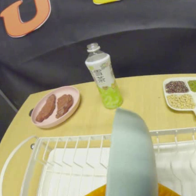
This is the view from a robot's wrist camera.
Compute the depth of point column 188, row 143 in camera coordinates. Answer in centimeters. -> 26.0
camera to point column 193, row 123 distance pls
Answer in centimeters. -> 31.1
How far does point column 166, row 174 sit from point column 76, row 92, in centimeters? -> 44.2
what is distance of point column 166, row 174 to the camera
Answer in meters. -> 0.223
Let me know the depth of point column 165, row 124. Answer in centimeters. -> 33.5
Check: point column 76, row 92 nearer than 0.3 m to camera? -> No.
